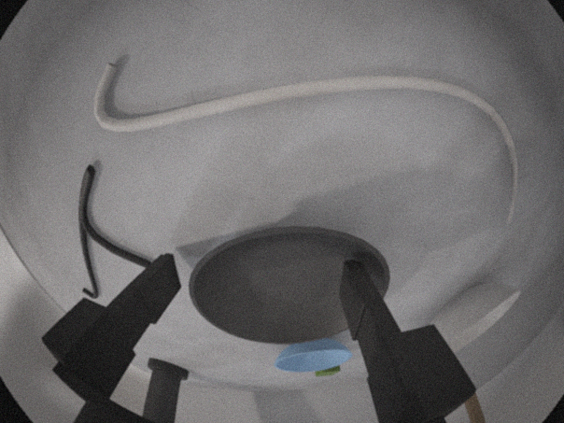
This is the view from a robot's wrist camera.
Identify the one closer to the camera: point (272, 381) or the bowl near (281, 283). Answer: the bowl near (281, 283)
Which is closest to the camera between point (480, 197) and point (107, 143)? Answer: point (107, 143)
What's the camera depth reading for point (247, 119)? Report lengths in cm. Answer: around 8.4 cm
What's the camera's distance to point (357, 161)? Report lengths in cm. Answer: around 9.5 cm
